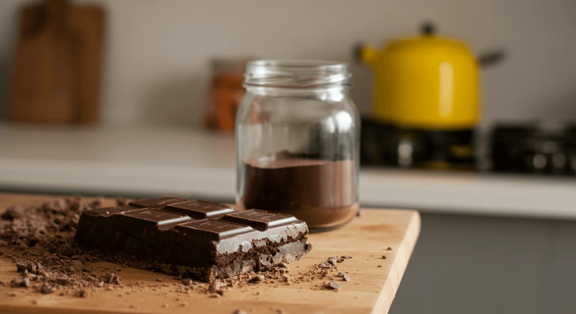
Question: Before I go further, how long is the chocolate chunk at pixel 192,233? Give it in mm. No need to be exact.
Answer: 140 mm

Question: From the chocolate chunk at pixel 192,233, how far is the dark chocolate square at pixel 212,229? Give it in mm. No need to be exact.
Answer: 12 mm

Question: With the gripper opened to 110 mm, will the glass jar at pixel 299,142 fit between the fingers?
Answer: yes

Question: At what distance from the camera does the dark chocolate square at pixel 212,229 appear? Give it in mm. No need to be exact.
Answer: 573 mm

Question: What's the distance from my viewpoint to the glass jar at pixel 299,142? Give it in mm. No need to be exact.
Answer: 654 mm

